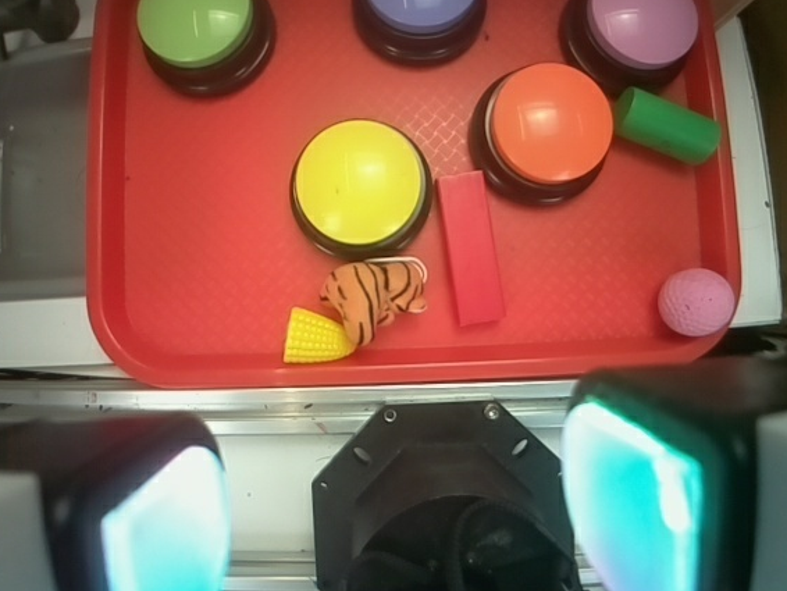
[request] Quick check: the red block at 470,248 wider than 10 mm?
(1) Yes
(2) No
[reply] (1) Yes
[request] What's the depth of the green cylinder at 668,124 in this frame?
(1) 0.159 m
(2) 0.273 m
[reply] (2) 0.273 m
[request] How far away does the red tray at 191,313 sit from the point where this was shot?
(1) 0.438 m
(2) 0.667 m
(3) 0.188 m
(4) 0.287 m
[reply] (4) 0.287 m
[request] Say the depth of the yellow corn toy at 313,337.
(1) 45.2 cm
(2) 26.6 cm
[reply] (2) 26.6 cm
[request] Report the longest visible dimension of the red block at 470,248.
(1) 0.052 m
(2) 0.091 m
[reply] (2) 0.091 m
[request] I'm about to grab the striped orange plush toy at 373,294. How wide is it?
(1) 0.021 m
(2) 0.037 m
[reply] (2) 0.037 m
